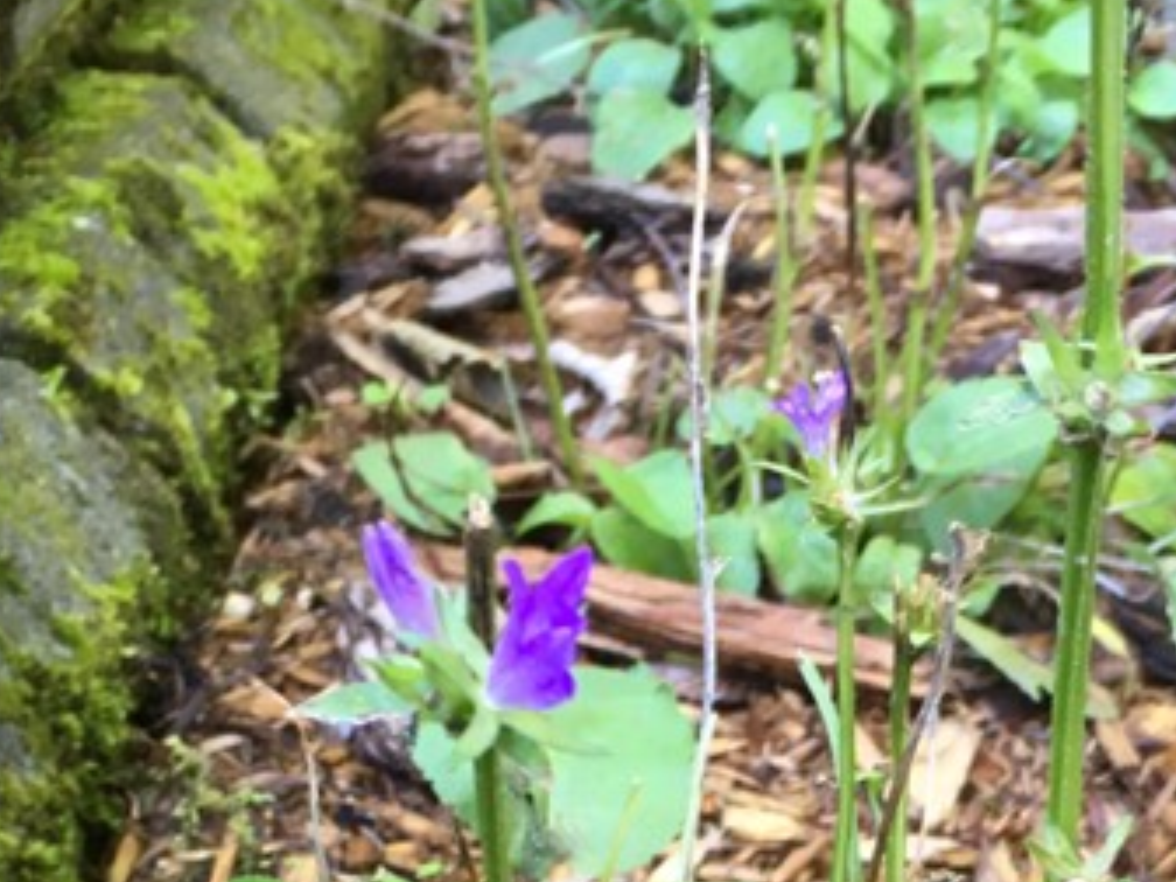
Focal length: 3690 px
(1) Let me know the length of the purple flower cluster near (523,621). Give it in inches. Number only.
Solution: 1.5
(2) checking depth order, the plant stem near (1076,575) or the purple flower cluster near (523,621) nearer the camera?
Solution: purple flower cluster
(3) Estimate how far the purple flower cluster near (523,621) lies from the plant stem near (1076,575) in the physical scene. Give it in inches. Number only.
Solution: 5.6
